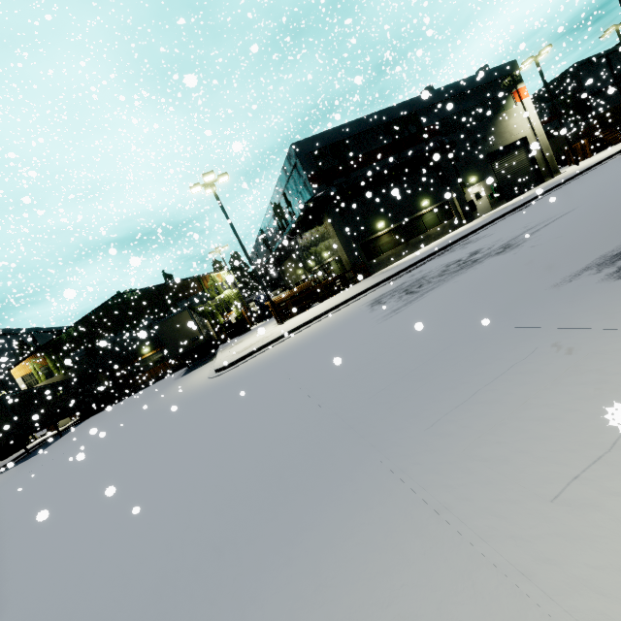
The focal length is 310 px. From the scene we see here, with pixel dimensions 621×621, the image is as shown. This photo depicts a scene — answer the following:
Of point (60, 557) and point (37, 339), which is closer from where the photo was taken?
point (60, 557)

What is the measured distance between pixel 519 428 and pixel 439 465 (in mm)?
799

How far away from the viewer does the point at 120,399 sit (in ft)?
113

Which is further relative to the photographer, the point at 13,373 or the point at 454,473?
the point at 13,373

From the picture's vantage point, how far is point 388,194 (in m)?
24.2

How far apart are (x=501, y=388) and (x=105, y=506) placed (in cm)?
704

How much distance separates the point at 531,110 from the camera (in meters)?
28.0

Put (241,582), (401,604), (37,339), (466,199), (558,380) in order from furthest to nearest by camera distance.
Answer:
(37,339) > (466,199) > (558,380) > (241,582) > (401,604)

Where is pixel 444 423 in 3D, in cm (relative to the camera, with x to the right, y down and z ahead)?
(147, 124, 339)

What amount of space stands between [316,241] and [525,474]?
25824 millimetres

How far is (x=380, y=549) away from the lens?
7.75ft

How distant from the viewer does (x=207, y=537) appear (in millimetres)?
3502

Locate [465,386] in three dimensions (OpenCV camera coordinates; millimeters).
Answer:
(1930, 950, 3873)

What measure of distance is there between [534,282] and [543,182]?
30.2 meters

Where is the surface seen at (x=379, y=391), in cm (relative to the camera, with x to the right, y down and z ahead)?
(109, 127, 487)

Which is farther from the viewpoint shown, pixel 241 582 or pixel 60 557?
pixel 60 557

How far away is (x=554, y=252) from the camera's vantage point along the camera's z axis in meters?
7.40

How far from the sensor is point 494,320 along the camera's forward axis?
533 centimetres

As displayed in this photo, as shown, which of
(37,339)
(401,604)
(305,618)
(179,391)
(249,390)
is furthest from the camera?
(37,339)

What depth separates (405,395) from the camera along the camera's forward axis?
14.4ft

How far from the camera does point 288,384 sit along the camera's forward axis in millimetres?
7652

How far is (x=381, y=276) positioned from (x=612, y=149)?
2398cm

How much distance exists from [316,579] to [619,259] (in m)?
6.62
